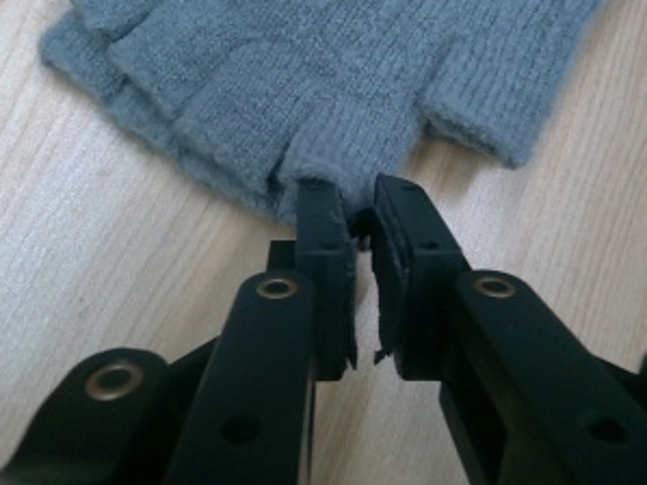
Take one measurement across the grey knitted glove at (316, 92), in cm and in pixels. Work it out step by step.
Physical size ≈ 10.4 cm
Edges: (94, 92), (555, 92)
Apparent size = 555 − 94 = 461 px
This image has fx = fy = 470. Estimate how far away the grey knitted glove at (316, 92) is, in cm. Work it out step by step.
Distance from the camera = focal length × physical size ÷ apparent size = 470 × 10.4 ÷ 461 = 10.6 cm
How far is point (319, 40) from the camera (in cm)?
10.9
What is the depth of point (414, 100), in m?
0.11
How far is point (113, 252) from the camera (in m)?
0.11
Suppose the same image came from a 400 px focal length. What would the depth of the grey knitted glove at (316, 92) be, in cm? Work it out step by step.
Distance from the camera = focal length × physical size ÷ apparent size = 400 × 10.4 ÷ 461 = 9.0 cm
